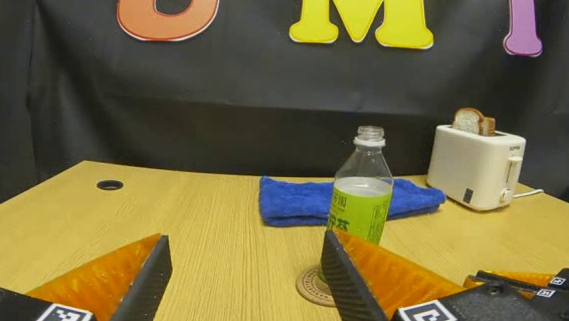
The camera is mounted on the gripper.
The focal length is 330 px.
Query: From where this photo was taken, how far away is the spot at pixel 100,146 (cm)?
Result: It's about 67.6 cm away.
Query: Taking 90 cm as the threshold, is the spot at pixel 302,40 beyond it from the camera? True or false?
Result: false
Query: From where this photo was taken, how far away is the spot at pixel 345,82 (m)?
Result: It's about 0.643 m away.
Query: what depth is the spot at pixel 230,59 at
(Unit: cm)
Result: Roughly 62.3 cm.
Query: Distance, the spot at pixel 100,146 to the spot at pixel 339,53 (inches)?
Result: Approximately 23.9 in.
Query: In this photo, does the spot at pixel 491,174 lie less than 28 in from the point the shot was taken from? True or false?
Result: true
